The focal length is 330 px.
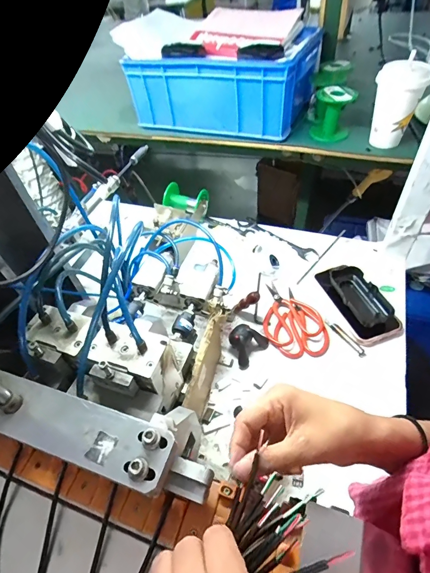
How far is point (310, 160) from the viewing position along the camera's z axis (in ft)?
2.109

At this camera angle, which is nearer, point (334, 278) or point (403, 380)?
point (403, 380)

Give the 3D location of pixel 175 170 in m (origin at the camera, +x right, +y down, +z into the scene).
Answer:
(-0.204, -0.592, 1.711)

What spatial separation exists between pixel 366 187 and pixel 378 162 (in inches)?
7.54

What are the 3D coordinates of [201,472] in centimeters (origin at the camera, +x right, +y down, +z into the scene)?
(-1.0, 14.0, 25.0)

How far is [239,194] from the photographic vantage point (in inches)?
72.09

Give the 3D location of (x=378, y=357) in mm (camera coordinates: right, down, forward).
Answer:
(257, 112, 524)

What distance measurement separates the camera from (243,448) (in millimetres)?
264

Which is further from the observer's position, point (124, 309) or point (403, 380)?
point (403, 380)

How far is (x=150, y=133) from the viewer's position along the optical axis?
2.297ft

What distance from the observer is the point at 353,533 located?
0.240m

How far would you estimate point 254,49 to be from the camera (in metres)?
0.573

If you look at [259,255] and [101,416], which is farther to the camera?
[259,255]

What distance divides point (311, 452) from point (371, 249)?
1.527ft

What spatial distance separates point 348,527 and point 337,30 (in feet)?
2.723

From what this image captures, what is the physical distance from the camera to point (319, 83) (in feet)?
2.308

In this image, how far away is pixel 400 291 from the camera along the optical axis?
1.796ft

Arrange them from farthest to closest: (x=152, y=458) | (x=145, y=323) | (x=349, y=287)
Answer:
1. (x=349, y=287)
2. (x=145, y=323)
3. (x=152, y=458)

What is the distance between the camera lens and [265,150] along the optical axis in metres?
0.654

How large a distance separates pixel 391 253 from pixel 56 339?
543mm

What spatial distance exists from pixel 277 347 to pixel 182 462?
27.5 cm

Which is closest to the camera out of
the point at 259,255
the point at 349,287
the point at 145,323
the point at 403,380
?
the point at 145,323

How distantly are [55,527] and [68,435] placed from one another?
0.344 ft
